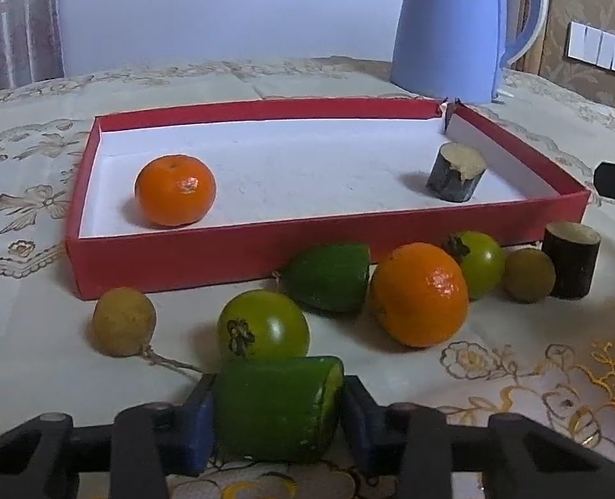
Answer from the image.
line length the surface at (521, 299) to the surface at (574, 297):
3.7 cm
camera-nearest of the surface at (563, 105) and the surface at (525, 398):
the surface at (525, 398)
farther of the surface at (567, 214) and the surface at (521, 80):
the surface at (521, 80)
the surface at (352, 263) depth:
20.4 cm
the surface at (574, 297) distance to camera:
23.4 cm
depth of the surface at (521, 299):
22.8 cm
